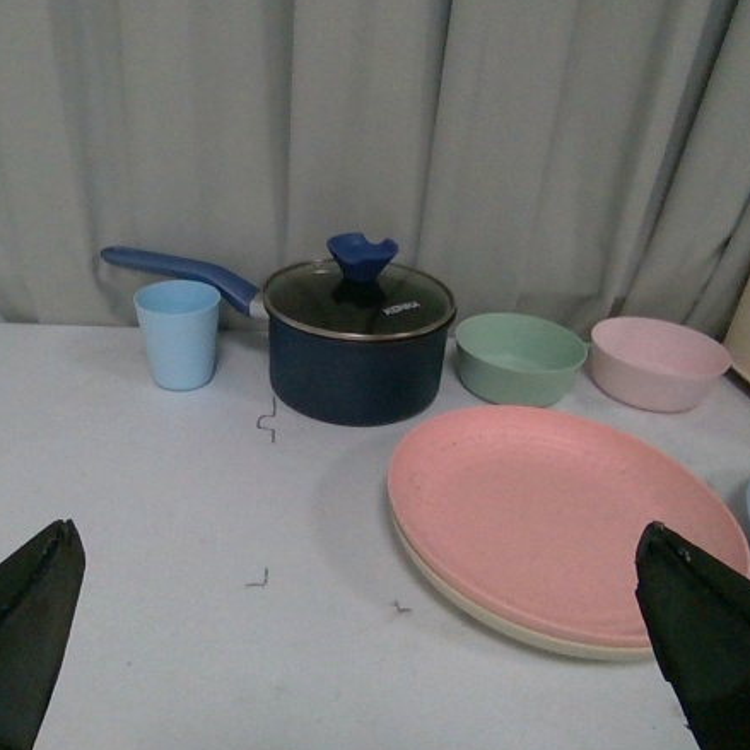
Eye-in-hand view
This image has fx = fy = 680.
| gripper tip distance to the pink plate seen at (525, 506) (cm) | 41.9 |
